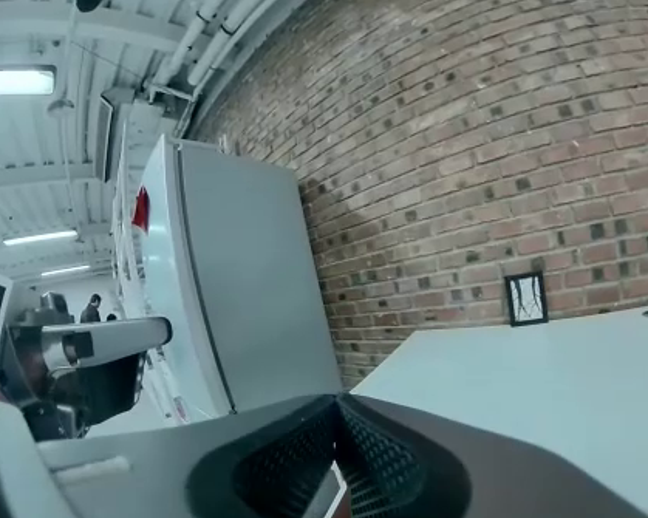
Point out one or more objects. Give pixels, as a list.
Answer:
- desk (617, 391)

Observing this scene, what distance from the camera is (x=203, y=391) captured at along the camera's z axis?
574 mm

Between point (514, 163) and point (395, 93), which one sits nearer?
point (514, 163)

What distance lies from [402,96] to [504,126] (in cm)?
36.2

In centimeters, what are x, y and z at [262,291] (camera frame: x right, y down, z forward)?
(-20.6, 10.6, 75.9)

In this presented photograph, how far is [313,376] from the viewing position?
32.83 inches

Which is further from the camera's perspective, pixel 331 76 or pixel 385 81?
pixel 331 76

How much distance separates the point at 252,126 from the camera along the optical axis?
4.244ft

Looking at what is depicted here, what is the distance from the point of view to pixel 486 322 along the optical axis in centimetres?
61.6

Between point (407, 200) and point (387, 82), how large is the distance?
18.23 inches

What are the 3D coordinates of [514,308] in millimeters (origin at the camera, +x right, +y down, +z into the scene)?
(548, 134, 541)

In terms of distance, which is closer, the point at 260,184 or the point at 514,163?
the point at 514,163

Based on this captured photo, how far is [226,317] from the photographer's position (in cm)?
64.6

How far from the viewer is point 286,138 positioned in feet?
3.652

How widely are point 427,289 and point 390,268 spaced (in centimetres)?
15.6

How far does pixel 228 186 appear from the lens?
2.429 ft

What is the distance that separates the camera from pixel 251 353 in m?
0.675

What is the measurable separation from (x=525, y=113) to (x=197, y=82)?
1.826 m
